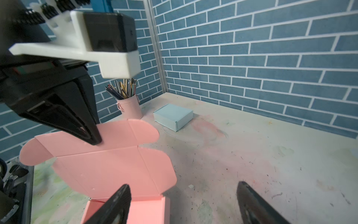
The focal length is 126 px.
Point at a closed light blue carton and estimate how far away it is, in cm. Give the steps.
Pixel: (173, 116)
Edge pixels: (167, 127), (178, 105)
Apparent span = √((178 − 167)² + (127 − 105)²) = 25 px
True span ≈ 11.3 cm
Depth = focal length × true span / apparent span = 126 × 11.3 / 25 = 57.0 cm
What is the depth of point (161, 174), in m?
0.196
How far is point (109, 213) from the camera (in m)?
0.068
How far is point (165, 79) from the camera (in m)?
0.917
